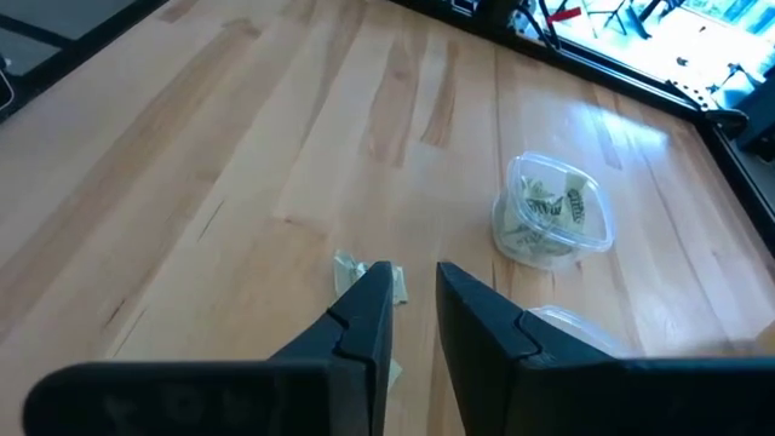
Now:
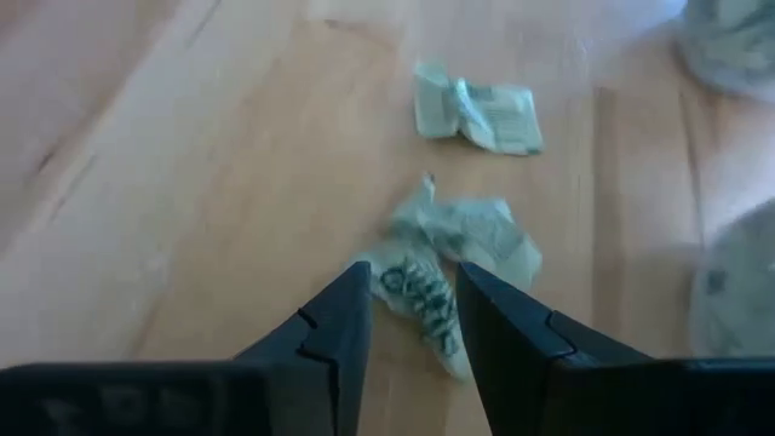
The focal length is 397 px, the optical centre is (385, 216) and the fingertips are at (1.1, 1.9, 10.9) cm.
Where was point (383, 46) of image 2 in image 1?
[318, 236]
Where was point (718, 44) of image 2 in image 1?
[506, 238]
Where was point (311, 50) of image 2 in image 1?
[275, 239]
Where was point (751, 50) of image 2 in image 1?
[520, 245]
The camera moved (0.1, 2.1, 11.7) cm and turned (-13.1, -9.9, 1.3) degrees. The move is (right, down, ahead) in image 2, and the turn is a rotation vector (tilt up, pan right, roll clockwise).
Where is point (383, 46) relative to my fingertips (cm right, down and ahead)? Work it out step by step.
Same point in image 1: (318, 236)
Lens distortion: small
Corrected for the turn = (318, 236) rotated by (13.1, 9.9, -1.3) degrees = (386, 145)
Parallax in y = 145 − 46 = 99 px
Pixels from centre = 145 − 216 = -71 px
Depth = (focal length × move down − pixels from centre × move ahead) / parallax = (397 × 2.1 − (-71) × 11.7) / 99 = (833.7 − (-830.7)) / 99 = 1664.4 / 99 = 16.8 cm
Right of the camera = (x − centre x) × depth / focal length = (383 − 385) × 16.8 / 397 = -0.1 cm
Down from the camera = (y − centre y) × depth / focal length = (46 − 216) × 16.8 / 397 = -7.2 cm
From the fingertips = (right, down, depth) − fingertips = (-0.1, -7.2, 16.8) − (1.1, 1.9, 10.9) = (-1.2, -9.1, 5.9) cm
If I closed now, would that point be between the fingertips? no
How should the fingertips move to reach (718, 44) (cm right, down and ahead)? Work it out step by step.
Same point in image 1: (506, 238)
Lens distortion: small
Corrected for the turn = (506, 238) rotated by (13.1, 9.9, -1.3) degrees = (588, 141)
Parallax in x = 588 − 718 = -130 px
Pixels from centre = 588 − 385 = 203 px
Depth = (focal length × move right − pixels from centre × move ahead) / parallax = (397 × 0.1 − 203 × 11.7) / (-130) = (39.7 − 2375.1) / (-130) = -2335.4 / (-130) = 18.0 cm
Right of the camera ≈ 15.3 cm
Down from the camera ≈ -7.9 cm
From the fingertips = (right, down, depth) − fingertips = (15.3, -7.9, 18.0) − (1.1, 1.9, 10.9) = (14.2, -9.8, 7.1) cm
If I closed now, would that point be between the fingertips? no
